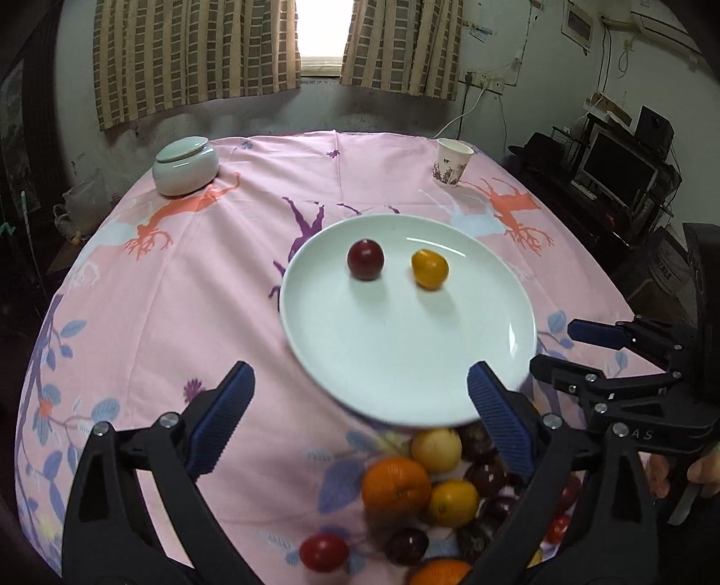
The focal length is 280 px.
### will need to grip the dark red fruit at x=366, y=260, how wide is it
Around 3.8 cm.

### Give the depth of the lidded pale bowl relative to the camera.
Around 38.4 cm.

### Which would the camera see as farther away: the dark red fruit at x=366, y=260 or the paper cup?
The paper cup.

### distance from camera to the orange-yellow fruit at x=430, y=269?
Around 28.3 cm.

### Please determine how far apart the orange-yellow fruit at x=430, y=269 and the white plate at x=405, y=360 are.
Around 10.1 cm.

